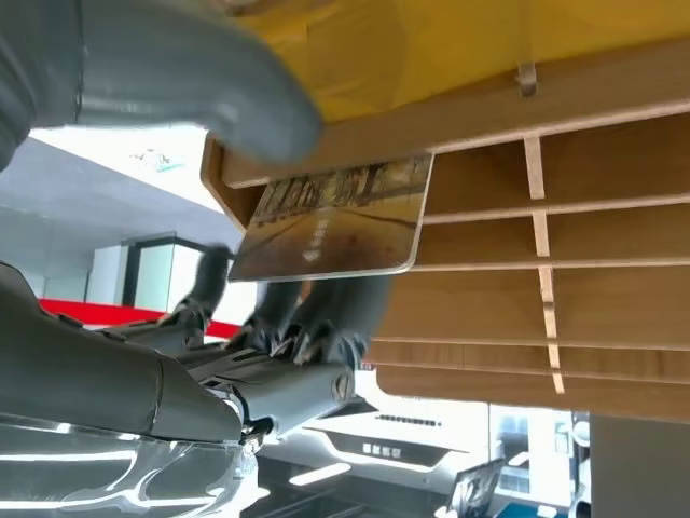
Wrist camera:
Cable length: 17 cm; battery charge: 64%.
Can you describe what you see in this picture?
Dark gray robotic fingers are around a thin card with a picture on it, beside a wooden shelf-like structure in a bright indoor room.

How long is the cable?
The cable is 17 cm long.

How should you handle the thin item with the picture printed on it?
Pinch it gently by its edges so it doesn't bend or slip.

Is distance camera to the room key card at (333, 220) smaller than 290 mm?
yes

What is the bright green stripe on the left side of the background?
The stripe is red, not green.

